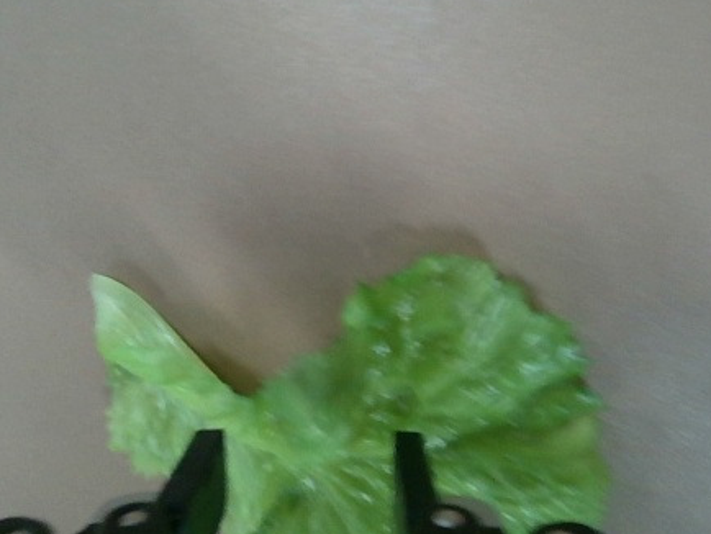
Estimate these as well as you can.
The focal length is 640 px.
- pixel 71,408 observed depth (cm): 21.7
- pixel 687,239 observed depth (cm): 17.9
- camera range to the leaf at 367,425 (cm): 19.7
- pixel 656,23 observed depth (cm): 16.8
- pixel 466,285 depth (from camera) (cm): 18.1
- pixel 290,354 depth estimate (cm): 20.2
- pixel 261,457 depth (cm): 20.3
